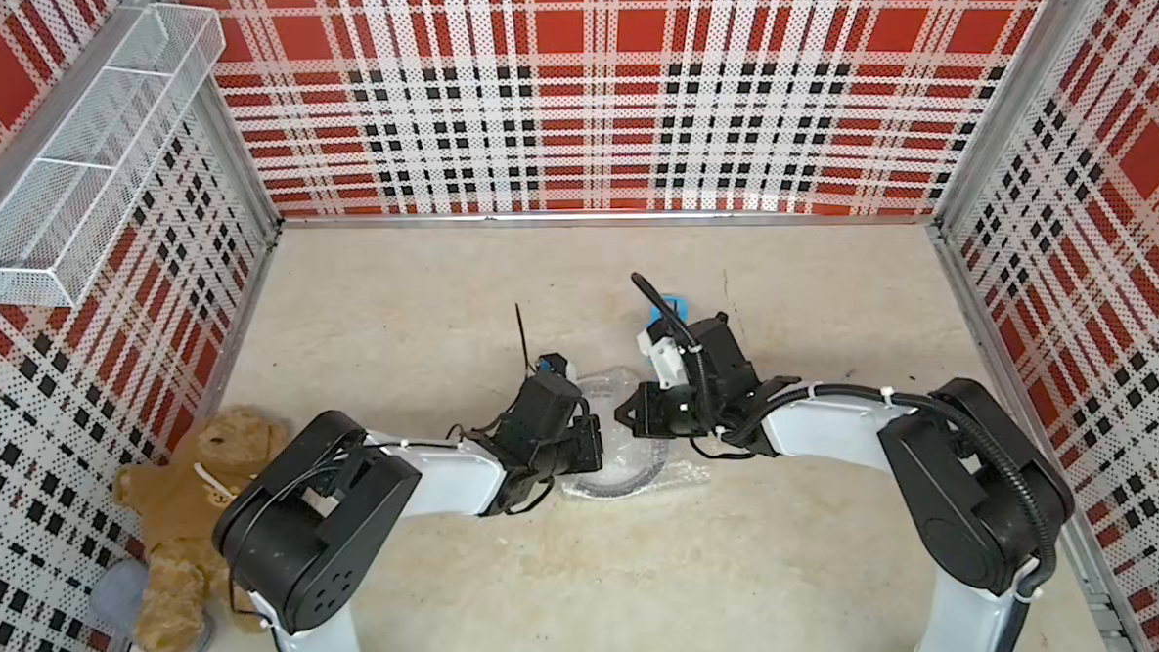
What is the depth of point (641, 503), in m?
0.91
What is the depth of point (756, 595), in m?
0.85
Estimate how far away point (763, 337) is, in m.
1.08
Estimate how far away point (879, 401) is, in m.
0.60
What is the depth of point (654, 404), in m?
0.86
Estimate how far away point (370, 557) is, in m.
0.51
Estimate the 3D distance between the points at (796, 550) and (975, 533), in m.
0.43
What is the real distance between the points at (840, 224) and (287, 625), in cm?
104.8
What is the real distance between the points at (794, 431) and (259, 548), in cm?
45.8
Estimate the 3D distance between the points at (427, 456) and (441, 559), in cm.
35.1
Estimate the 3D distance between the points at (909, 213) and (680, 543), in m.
0.75
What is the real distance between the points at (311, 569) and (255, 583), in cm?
4.3
